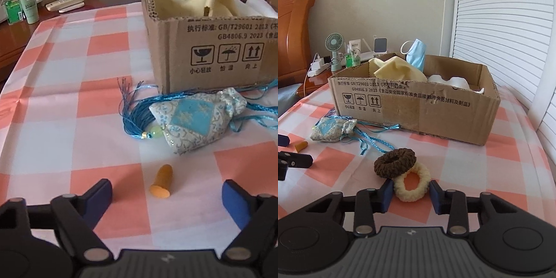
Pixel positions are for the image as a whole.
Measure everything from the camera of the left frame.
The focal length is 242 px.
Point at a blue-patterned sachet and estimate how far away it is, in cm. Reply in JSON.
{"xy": [196, 123], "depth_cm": 18.2}
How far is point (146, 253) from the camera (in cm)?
6.0
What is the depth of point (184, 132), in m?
0.178
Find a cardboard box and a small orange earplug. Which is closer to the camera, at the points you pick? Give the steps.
Cardboard box: at (235, 54), depth ~ 20.1 cm
Small orange earplug: at (162, 180), depth ~ 15.9 cm
Compare the depths: 15.9 < 20.1
Answer: small orange earplug
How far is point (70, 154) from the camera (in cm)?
18.4
